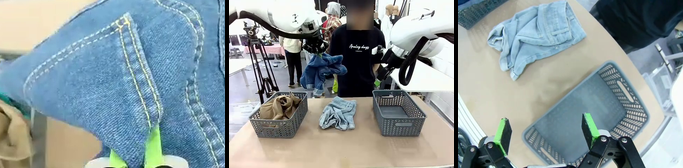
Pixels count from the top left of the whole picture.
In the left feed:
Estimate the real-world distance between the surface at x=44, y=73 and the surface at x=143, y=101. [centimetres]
4.9
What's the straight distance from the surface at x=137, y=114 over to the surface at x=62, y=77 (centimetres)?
3.9
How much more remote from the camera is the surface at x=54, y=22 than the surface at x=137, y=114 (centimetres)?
43.4
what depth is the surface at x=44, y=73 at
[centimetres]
14.3
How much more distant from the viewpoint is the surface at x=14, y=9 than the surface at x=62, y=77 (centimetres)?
42.5
